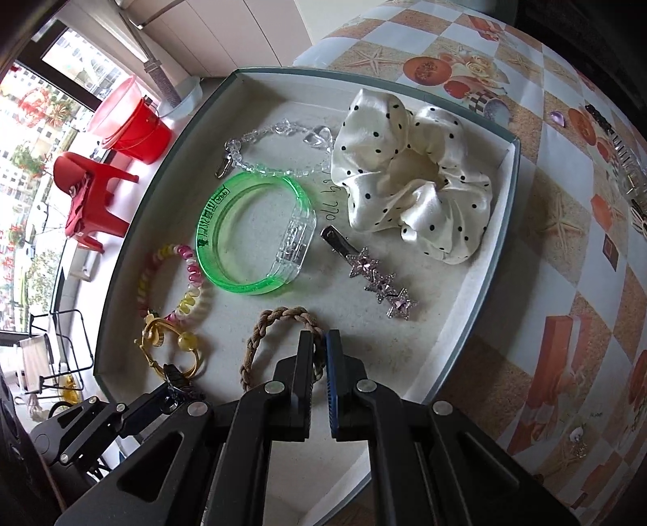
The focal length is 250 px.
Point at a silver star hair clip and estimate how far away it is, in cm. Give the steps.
Pixel: (380, 283)
Endpoints: (325, 228), (408, 313)
Size in the image = √((408 − 325)² + (313 − 228)²) = 119 px
Actual size ≈ 6.1 cm
Depth = focal length × actual size / size in the image = 250 × 6.1 / 119 = 12.8 cm
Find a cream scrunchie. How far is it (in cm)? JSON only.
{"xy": [436, 201], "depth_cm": 9.5}
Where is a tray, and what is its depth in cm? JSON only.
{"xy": [409, 357], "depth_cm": 12.0}
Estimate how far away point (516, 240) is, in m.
0.114
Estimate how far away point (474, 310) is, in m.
0.088
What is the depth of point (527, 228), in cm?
11.2
